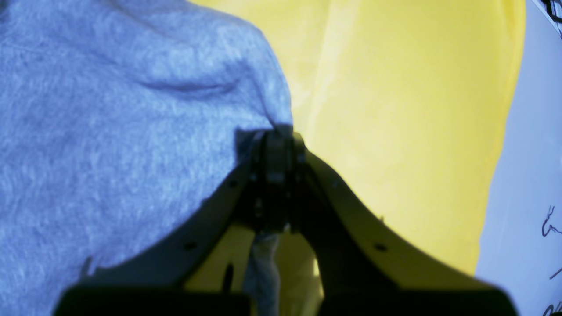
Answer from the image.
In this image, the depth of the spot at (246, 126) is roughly five inches.
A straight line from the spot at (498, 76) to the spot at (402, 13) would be five inches long.
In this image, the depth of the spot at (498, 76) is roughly ten inches.
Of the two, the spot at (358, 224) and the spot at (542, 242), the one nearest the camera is the spot at (358, 224).
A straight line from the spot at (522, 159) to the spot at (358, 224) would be twelve inches long.
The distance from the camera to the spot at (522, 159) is ten inches.
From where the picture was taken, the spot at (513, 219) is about ten inches away.
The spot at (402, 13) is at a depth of eight inches.
